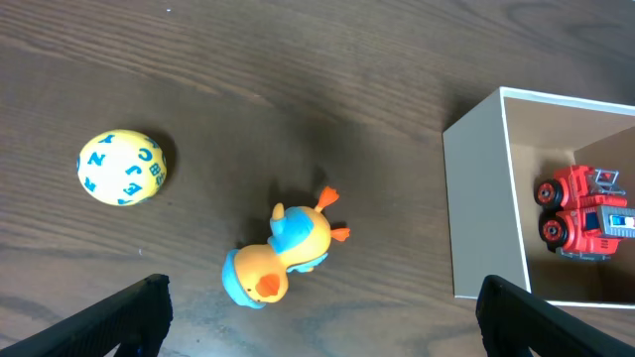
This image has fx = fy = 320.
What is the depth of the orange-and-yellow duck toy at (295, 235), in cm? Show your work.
Real size ≈ 12.4 cm
Endpoints: (231, 297), (338, 195)
Size in pixels = sqrt((338 - 231)^2 + (297 - 195)^2) = 148 px
Distance = focal length * real size / size in pixels = 320 * 12.4 / 148 = 26.8 cm
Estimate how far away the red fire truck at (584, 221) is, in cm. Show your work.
Real size ≈ 9.8 cm
Endpoints: (584, 166), (584, 259)
Size in pixels = 259 - 166 = 93 px
Distance = focal length * real size / size in pixels = 320 * 9.8 / 93 = 33.7 cm
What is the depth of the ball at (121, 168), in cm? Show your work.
Real size ≈ 6.1 cm
Endpoints: (121, 130), (121, 204)
Size in pixels = 204 - 130 = 74 px
Distance = focal length * real size / size in pixels = 320 * 6.1 / 74 = 26.4 cm
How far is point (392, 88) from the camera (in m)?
0.392
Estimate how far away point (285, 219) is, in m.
0.272
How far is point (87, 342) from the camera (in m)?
0.063
